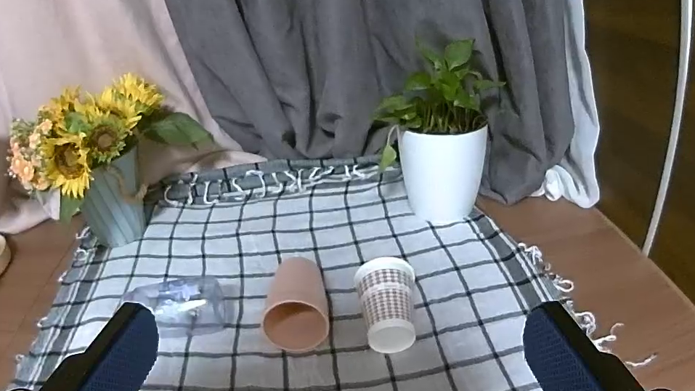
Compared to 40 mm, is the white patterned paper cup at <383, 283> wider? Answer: Yes
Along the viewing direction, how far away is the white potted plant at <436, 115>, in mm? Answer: 651
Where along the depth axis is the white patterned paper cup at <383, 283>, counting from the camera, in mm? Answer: 491
